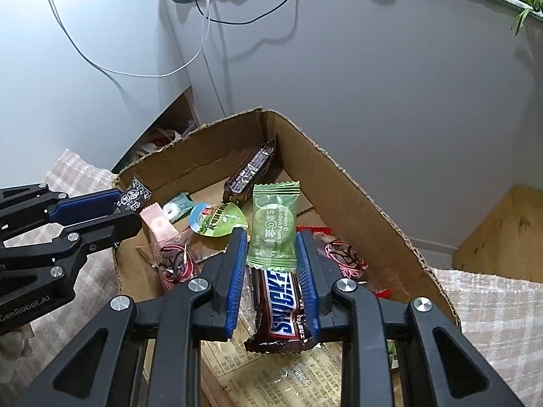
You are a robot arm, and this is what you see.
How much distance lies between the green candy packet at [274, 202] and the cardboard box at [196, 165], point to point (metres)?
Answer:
About 0.139 metres.
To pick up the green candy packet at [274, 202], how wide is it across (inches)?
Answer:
About 0.8 inches.
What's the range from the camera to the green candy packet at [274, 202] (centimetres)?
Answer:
About 13.2 centimetres.
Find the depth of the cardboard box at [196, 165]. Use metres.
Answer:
About 0.247 metres.
